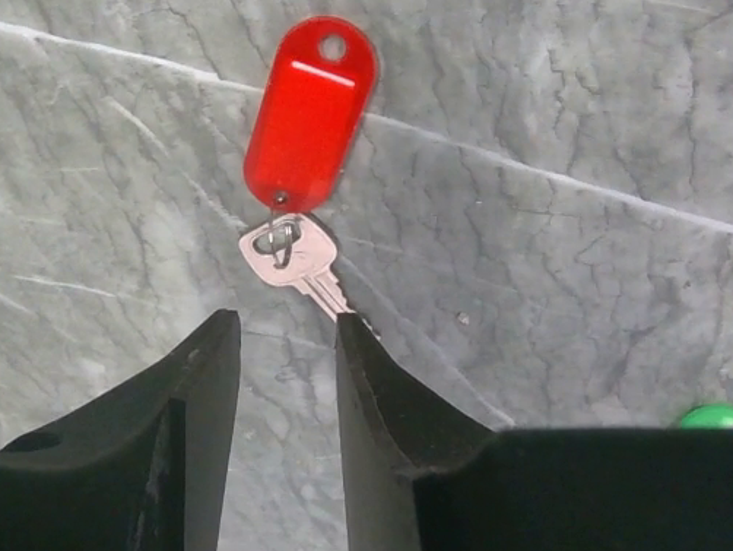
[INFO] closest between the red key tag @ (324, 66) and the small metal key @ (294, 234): the red key tag
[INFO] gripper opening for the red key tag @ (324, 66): 2.1 cm
